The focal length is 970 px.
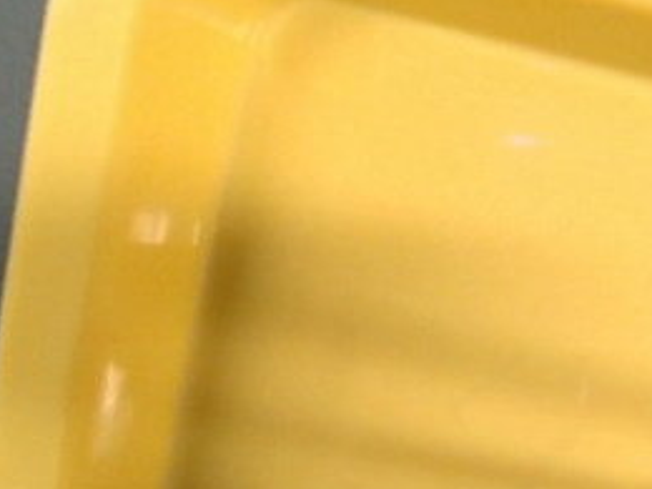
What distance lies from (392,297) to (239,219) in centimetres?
3.2

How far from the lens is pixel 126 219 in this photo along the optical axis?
168mm

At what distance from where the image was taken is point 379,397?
18.8 centimetres

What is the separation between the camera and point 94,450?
0.583 ft

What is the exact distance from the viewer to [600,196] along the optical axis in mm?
174

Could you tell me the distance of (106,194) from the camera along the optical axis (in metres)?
0.163

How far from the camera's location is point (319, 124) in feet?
0.601

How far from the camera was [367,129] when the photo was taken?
181mm

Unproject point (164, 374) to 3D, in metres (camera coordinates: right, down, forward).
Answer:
(-0.030, 0.025, 0.192)

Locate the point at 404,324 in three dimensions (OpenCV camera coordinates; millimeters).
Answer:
(15, 15, 185)

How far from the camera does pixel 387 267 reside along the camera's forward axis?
0.604 ft

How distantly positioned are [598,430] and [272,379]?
6.4cm

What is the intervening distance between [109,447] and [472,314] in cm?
7.0

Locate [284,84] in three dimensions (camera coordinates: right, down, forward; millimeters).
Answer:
(-7, -29, 183)

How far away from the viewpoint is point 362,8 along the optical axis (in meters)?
0.178

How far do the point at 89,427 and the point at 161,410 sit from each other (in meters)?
0.021

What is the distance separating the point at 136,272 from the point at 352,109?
0.158 feet

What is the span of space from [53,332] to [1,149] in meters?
0.051
